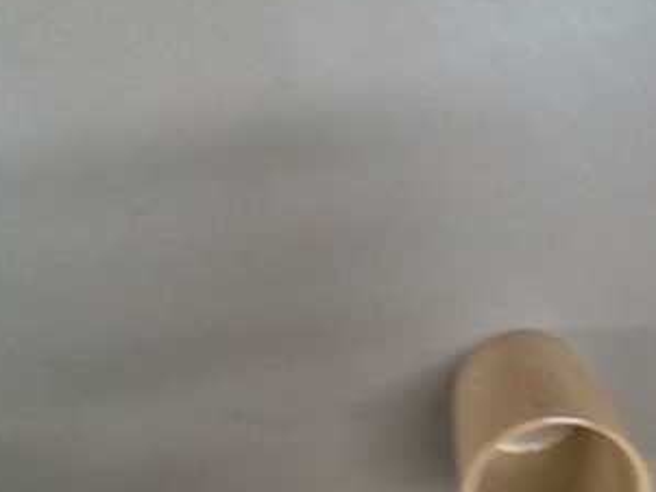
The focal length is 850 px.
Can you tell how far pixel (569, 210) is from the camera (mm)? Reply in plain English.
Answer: Somewhere near 447 mm.
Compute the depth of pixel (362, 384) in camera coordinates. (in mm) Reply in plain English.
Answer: About 482 mm.
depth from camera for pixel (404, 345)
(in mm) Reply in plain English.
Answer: It's roughly 475 mm from the lens.
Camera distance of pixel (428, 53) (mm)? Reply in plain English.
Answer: Depth: 437 mm.
